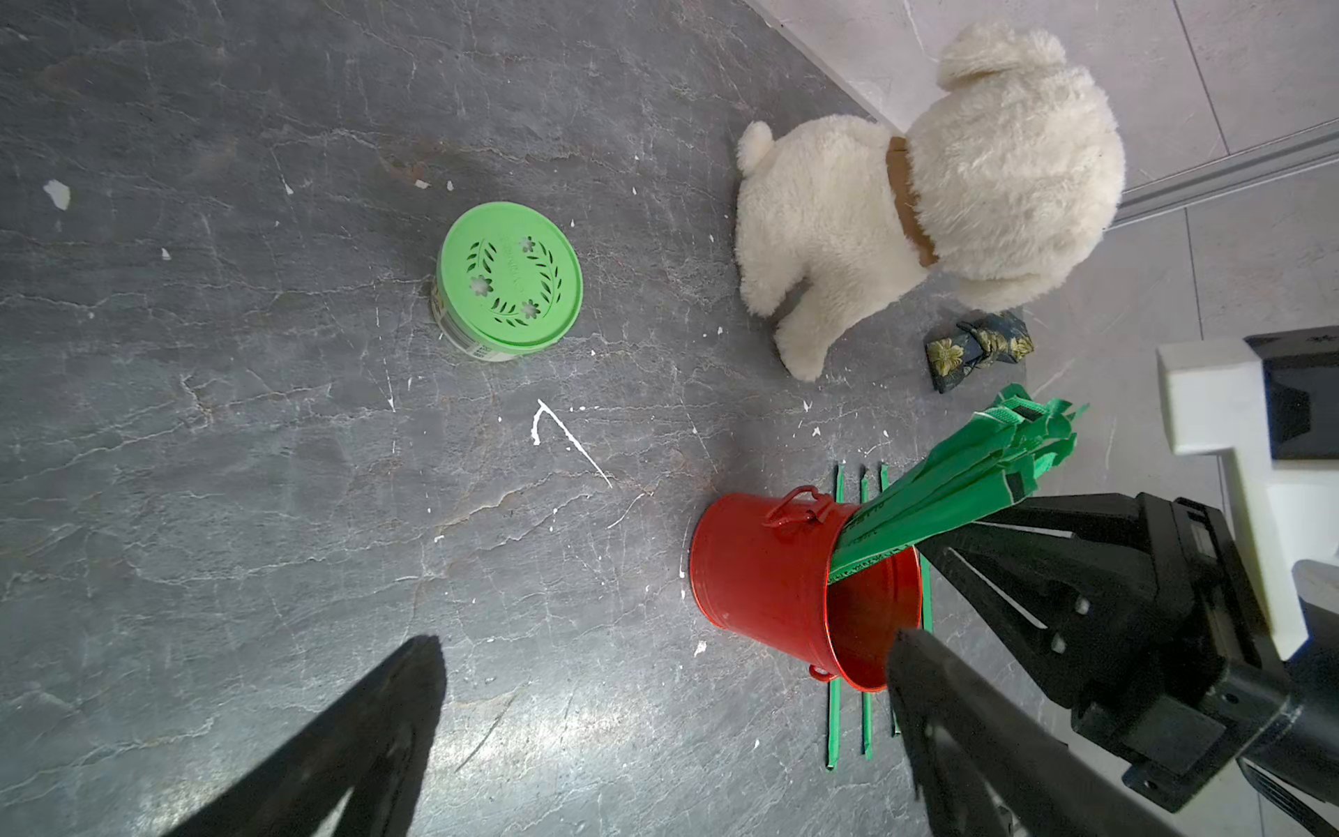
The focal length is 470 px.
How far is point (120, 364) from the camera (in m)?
0.182
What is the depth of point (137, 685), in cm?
17.7
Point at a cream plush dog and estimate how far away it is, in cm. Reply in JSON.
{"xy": [992, 196], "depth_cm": 26.9}
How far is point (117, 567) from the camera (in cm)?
17.7
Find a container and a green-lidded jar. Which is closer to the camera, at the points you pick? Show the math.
Container: pixel (764, 542), depth: about 27.7 cm
Green-lidded jar: pixel (509, 271), depth: about 22.2 cm
Compare the depths: 22.2 < 27.7
Closer: green-lidded jar
